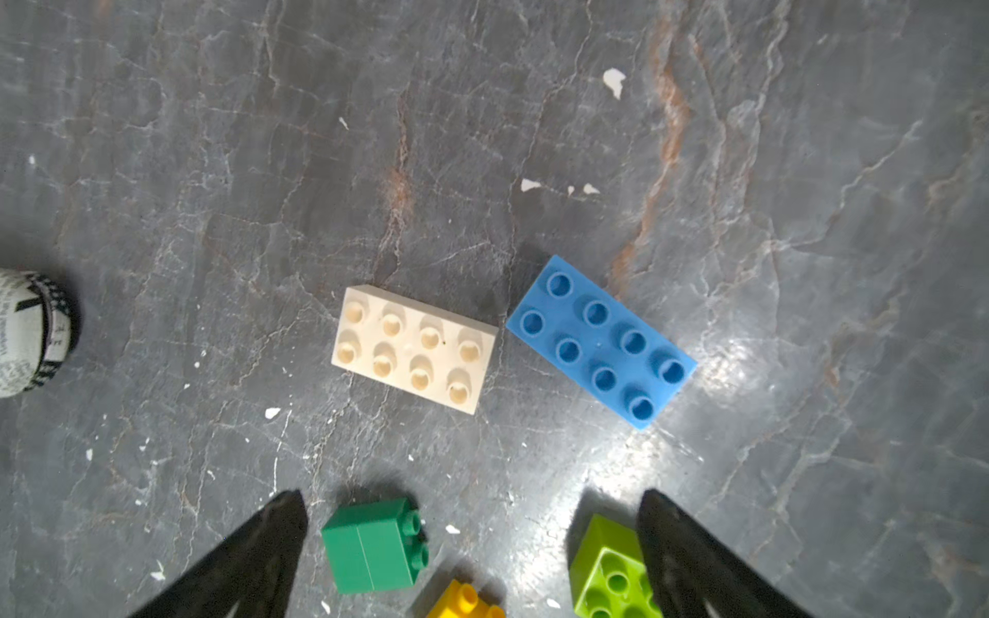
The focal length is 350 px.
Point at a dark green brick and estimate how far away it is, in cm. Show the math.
Pixel: (374, 547)
Endpoints: (326, 555), (426, 539)
Size in pixels = sqrt((426 - 326)^2 + (555 - 539)^2) = 101 px
Actual size ≈ 4.6 cm
Depth = focal length * actual size / size in pixels = 350 * 4.6 / 101 = 15.9 cm
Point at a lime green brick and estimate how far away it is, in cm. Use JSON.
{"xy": [603, 567], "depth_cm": 13.7}
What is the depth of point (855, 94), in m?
0.123
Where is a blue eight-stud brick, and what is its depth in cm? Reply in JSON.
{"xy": [598, 341], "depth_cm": 12.7}
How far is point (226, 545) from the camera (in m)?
0.073
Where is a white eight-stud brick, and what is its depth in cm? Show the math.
Pixel: (415, 348)
Endpoints: (339, 322), (486, 372)
Size in pixels = sqrt((486 - 339)^2 + (372 - 322)^2) = 155 px
Actual size ≈ 6.3 cm
Depth = focal length * actual size / size in pixels = 350 * 6.3 / 155 = 14.2 cm
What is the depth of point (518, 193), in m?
0.144
